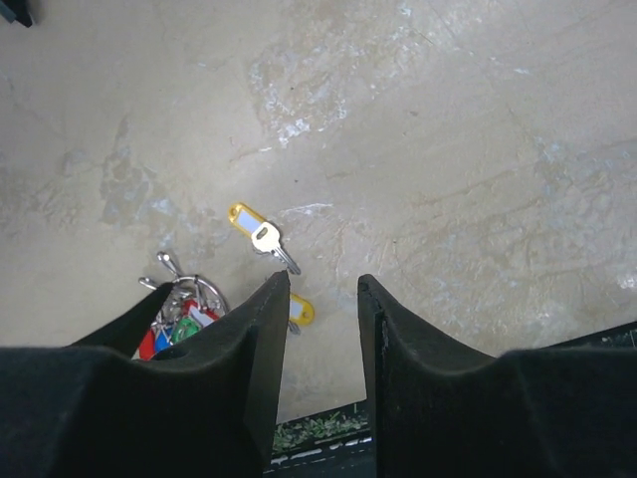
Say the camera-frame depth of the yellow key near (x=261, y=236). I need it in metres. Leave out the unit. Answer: 0.344
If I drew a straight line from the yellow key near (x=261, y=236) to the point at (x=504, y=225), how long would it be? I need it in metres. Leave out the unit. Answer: 0.195
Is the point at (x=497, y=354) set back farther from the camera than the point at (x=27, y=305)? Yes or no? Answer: No.
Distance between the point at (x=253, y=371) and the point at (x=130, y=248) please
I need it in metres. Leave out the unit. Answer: 0.390
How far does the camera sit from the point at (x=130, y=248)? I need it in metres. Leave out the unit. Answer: 0.415
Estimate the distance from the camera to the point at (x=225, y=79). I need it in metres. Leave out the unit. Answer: 0.337
